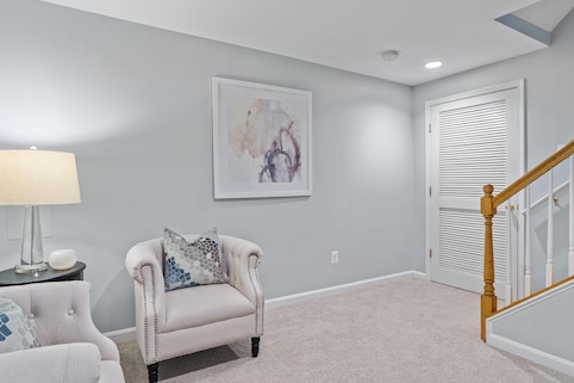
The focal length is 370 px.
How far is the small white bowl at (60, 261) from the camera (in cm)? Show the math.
Edge pixels: (48, 259), (77, 259)
Actual size ≈ 16.9 cm
Size in the image = 77 − 48 = 29 px
Distance from the camera = focal length × actual size / size in the image = 370 × 16.9 / 29 = 215.6 cm
